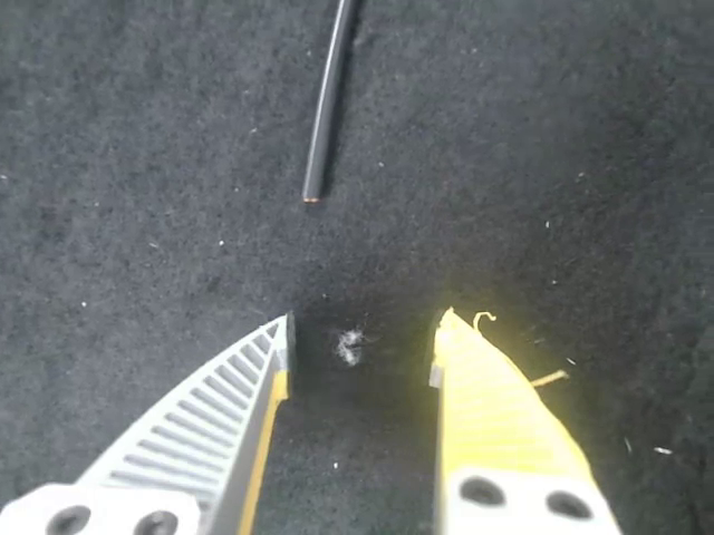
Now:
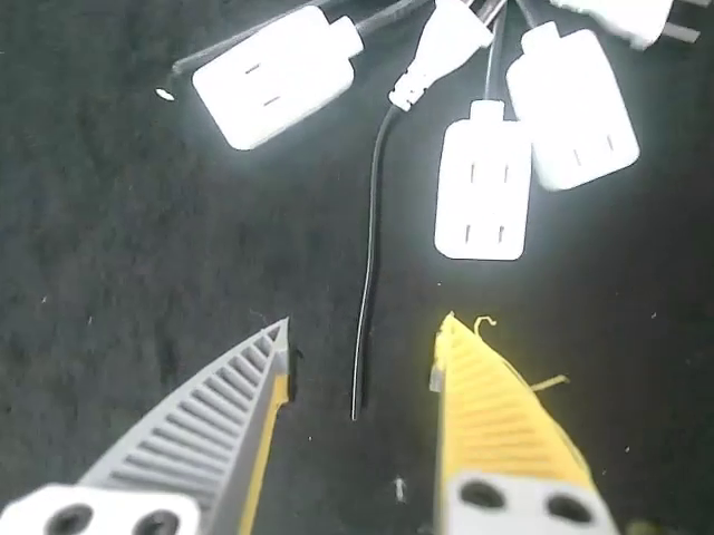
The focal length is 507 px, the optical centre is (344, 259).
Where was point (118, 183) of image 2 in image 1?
out of view
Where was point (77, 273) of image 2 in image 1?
out of view
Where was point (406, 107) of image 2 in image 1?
out of view
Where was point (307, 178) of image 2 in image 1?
out of view
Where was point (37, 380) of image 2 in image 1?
out of view
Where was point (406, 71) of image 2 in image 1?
out of view
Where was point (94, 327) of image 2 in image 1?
out of view
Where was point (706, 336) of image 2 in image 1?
out of view
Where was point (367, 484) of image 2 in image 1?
[304, 327]
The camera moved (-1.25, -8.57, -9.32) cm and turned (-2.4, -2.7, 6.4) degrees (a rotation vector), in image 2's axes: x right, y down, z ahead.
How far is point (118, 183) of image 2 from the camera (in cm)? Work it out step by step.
Same point in image 1: out of view, so can't triangulate
Depth: about 20.0 cm
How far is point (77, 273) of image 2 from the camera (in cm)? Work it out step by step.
Same point in image 1: out of view, so can't triangulate
Depth: about 20.7 cm
